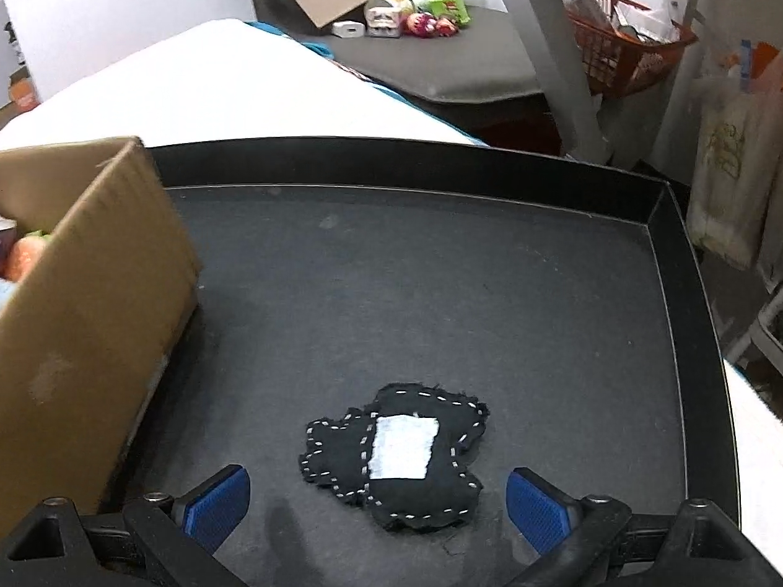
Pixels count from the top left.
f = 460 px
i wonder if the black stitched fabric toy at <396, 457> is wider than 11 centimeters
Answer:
No
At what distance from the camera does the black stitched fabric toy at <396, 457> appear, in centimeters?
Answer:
About 14.8 centimeters
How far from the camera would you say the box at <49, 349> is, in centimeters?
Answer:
About 11.2 centimeters
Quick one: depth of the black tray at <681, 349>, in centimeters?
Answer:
About 17.5 centimeters
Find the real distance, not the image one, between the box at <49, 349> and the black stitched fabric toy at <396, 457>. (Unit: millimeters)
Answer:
About 115 millimeters
